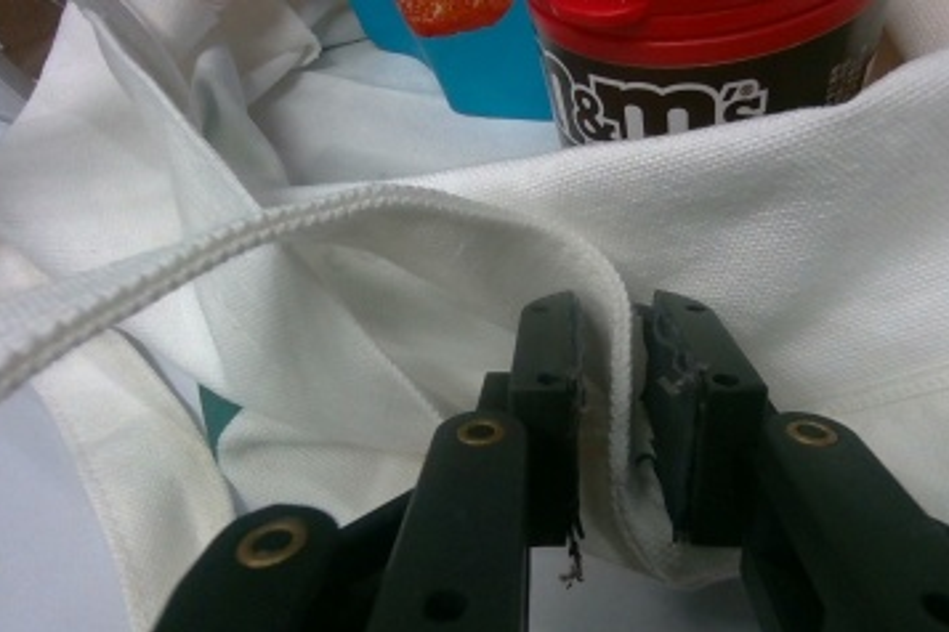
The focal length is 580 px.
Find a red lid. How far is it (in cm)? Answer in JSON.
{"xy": [623, 33], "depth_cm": 8.8}
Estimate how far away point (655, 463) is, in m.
0.091
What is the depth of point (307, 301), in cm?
11.5
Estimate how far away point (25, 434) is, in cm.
15.0
